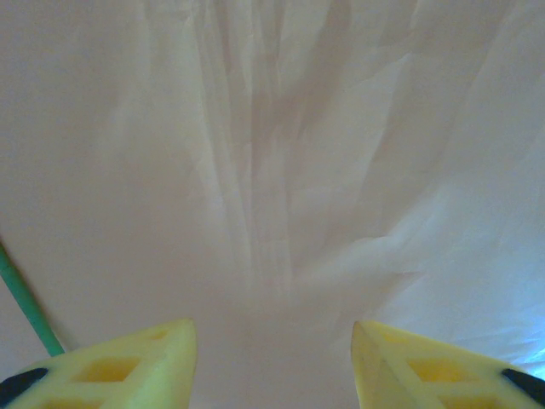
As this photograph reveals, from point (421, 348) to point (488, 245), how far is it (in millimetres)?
81

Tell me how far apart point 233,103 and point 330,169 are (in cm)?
4.3

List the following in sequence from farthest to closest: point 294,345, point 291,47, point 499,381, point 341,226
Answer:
point 294,345 > point 341,226 > point 291,47 > point 499,381

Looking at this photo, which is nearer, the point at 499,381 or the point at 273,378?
the point at 499,381

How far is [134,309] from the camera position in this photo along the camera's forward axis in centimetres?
15.9

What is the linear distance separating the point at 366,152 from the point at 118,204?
0.332ft

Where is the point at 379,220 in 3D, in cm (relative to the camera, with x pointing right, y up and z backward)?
(4.2, -0.5, -13.1)

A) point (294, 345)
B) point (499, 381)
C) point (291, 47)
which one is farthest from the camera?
point (294, 345)

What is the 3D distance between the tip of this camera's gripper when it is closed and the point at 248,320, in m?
0.066

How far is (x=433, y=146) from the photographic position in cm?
11.9

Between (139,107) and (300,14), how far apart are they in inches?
2.56

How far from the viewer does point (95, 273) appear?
15.3 centimetres

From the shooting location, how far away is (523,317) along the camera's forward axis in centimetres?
14.3

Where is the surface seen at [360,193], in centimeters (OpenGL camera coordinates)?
(3.4, 0.5, -12.8)

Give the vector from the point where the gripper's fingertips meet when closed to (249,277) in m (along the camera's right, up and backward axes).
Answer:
(-0.011, 0.005, -0.053)

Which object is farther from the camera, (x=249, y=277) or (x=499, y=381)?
(x=249, y=277)

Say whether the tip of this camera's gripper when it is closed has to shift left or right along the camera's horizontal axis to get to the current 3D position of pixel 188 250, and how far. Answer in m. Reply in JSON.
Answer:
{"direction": "left", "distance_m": 0.037}

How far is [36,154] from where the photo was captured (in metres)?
0.133

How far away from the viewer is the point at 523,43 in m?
0.105

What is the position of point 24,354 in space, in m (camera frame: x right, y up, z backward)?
(-0.132, -0.078, -0.176)

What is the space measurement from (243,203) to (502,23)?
10.4cm

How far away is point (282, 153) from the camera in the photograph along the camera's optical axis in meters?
0.125

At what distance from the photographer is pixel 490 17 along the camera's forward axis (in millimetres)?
103

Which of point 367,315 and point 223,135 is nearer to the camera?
point 223,135

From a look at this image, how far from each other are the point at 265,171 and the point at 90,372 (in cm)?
8.4

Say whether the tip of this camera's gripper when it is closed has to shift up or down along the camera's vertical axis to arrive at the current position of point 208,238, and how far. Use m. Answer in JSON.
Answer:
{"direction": "up", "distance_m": 0.023}

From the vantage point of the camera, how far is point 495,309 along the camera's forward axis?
14.2 centimetres
